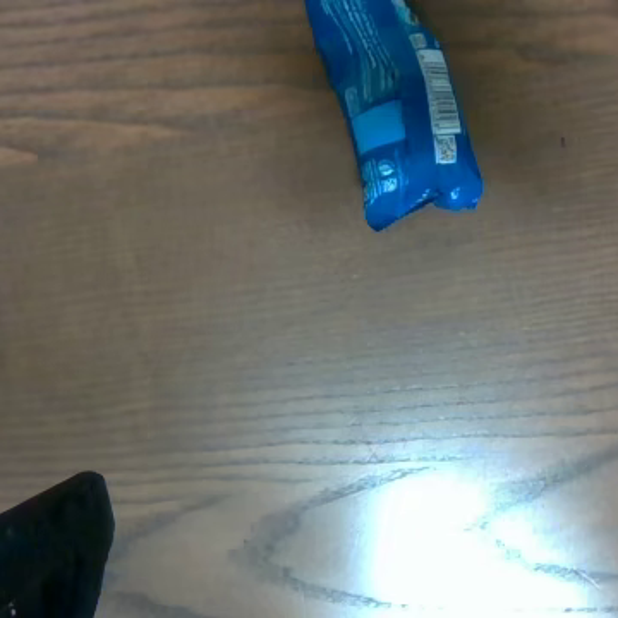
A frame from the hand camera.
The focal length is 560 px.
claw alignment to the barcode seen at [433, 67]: 26 mm to the right / 61 mm up
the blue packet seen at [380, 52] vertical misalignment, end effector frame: 67 mm up
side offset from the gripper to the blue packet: 4 mm to the right
